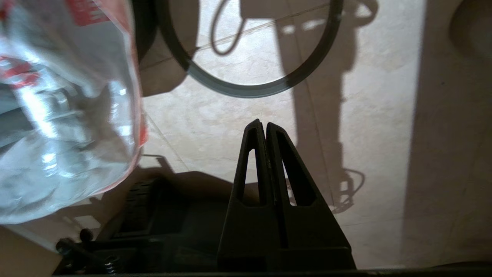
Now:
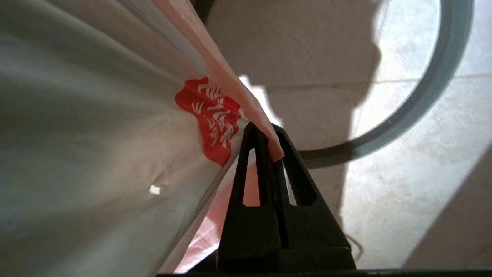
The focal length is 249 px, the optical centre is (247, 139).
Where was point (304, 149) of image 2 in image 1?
[268, 82]
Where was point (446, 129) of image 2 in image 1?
[374, 38]
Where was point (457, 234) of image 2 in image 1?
[442, 140]
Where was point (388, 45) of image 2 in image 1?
out of view
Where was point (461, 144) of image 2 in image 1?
[395, 49]
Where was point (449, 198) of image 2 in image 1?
[412, 103]
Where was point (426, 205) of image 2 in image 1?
[395, 114]
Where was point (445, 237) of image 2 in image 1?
[431, 145]
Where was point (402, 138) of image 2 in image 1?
[341, 55]
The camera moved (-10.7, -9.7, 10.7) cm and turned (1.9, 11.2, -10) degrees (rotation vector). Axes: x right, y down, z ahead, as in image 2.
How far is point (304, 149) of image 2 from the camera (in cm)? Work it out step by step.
Same point in image 1: (268, 82)
Lens distortion: small
Corrected for the turn = (268, 82) rotated by (-1.9, -11.2, 10) degrees = (228, 91)
Shift in x = 228 - 304 = -76 px
Pixels from centre = 228 - 247 = -19 px
Depth = (focal length × move right - pixels from centre × move ahead) / shift = (249 × (-10.7) - (-19) × 10.7) / (-76) = (-2664.3 - (-203.3)) / (-76) = -2461 / (-76) = 32.4 cm
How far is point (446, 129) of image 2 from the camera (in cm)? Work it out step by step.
Same point in image 1: (374, 38)
Lens distortion: small
Corrected for the turn = (374, 38) rotated by (-1.9, -11.2, 10) degrees = (330, 72)
Shift in x = 330 - 446 = -116 px
Pixels from centre = 330 - 247 = 83 px
Depth = (focal length × move right - pixels from centre × move ahead) / shift = (249 × (-10.7) - 83 × 10.7) / (-116) = (-2664.3 - 888.1) / (-116) = -3552.4 / (-116) = 30.6 cm
